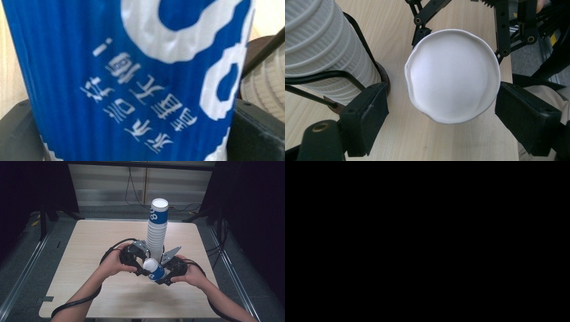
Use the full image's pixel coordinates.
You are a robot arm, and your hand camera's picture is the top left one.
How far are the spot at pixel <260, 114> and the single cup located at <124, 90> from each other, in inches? 2.2
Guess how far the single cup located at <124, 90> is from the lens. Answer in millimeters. 52
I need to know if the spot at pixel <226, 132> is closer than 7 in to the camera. yes
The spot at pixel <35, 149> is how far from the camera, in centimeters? 7.6
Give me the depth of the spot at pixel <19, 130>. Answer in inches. 2.7
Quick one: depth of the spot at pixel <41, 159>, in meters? 0.080
